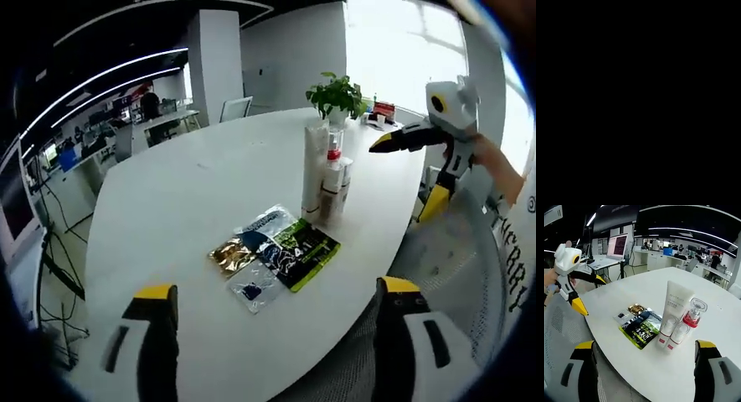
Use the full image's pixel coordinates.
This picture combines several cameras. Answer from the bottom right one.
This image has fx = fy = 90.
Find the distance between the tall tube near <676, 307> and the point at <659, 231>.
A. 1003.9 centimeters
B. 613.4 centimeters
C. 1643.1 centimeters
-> B
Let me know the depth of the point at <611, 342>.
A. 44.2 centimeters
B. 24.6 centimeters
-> B
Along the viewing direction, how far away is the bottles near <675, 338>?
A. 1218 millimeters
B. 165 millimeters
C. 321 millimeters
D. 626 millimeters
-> B
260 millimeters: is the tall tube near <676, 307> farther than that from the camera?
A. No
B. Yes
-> A
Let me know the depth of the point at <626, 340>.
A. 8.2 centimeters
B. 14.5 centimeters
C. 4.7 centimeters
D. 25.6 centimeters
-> D
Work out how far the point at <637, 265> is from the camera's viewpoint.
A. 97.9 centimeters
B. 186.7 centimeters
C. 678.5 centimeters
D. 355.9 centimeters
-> D
